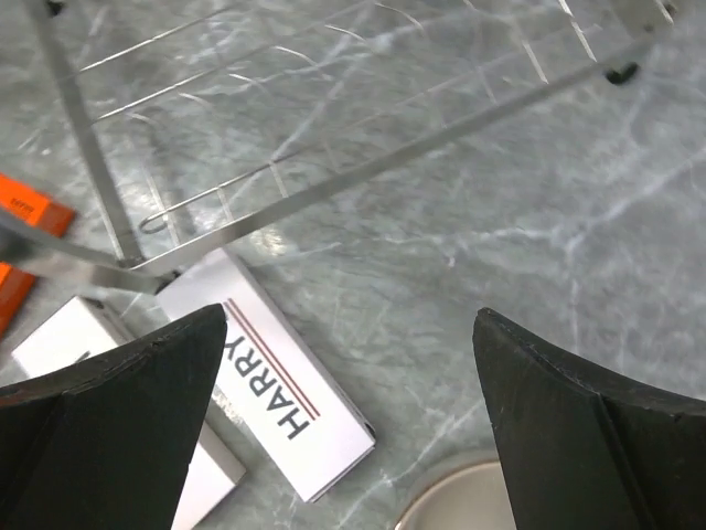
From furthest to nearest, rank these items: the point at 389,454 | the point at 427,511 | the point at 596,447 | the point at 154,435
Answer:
1. the point at 389,454
2. the point at 427,511
3. the point at 154,435
4. the point at 596,447

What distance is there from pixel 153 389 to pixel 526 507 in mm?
91

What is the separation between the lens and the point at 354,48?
0.35 metres

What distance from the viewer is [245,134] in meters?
0.34

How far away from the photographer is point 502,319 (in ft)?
0.42

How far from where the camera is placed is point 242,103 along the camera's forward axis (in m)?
0.34

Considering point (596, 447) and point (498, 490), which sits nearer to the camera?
point (596, 447)

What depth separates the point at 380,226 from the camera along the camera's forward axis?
32.5cm

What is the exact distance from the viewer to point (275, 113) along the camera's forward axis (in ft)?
1.12

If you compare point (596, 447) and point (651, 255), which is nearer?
point (596, 447)

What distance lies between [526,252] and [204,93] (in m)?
0.28

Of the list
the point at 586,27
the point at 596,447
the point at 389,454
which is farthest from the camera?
the point at 586,27

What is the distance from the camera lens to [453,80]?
0.34m

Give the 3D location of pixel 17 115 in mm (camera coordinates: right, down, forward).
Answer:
(-278, -119, 346)

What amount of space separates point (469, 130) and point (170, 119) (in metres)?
0.24

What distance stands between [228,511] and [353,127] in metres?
0.29

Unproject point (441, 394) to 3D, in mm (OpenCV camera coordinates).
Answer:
(57, 93, 305)

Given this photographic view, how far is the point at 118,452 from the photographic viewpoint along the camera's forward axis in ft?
0.28

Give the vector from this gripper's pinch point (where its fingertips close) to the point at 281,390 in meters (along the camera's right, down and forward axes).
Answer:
(-0.045, 0.062, 0.126)

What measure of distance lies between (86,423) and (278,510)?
0.26m

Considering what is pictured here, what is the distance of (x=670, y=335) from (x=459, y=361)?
0.501 feet

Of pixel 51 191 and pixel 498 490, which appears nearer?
pixel 498 490

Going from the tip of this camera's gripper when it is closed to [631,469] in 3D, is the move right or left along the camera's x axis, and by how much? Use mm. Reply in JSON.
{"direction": "right", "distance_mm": 43}

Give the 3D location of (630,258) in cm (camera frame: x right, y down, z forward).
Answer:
(19.8, -0.3, 31.6)

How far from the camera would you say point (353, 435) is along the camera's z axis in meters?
0.27

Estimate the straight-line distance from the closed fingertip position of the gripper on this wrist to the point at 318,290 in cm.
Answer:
17.2

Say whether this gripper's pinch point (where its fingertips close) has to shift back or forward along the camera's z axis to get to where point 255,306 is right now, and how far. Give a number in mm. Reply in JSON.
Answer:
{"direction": "forward", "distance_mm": 135}
